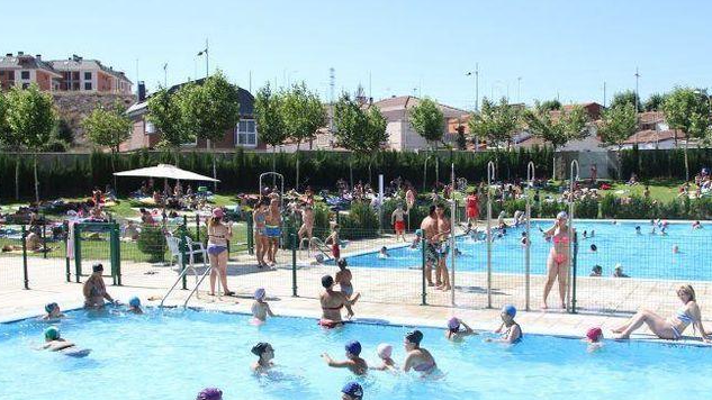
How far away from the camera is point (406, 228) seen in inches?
1070

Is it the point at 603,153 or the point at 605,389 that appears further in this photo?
the point at 603,153

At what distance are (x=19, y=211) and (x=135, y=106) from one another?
40.3 meters

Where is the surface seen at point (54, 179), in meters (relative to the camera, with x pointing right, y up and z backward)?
(-15.24, 1.04, -40.66)

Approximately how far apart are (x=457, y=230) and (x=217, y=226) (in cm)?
1467

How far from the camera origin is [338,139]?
51.8 meters

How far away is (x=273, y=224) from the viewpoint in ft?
67.0

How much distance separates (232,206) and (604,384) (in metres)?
29.8

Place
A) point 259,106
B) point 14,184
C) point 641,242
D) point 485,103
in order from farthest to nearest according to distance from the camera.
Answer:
1. point 485,103
2. point 259,106
3. point 14,184
4. point 641,242

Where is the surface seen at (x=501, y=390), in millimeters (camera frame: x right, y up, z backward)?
(2011, -2645, -10631)

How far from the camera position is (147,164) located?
43208 mm

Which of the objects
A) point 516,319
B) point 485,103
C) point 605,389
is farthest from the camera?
point 485,103

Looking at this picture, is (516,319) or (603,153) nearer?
(516,319)

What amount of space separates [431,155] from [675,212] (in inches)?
802

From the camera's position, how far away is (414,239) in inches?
929

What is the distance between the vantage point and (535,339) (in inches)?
466

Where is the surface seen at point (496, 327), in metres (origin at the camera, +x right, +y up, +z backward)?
(2.26, -2.05, -12.33)

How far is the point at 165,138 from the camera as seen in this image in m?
45.4

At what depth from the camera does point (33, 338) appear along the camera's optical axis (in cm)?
1332

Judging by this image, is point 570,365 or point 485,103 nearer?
point 570,365

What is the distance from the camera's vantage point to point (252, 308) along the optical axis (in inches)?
525

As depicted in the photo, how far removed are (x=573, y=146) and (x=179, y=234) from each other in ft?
190

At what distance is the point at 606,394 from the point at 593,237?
17.0 metres
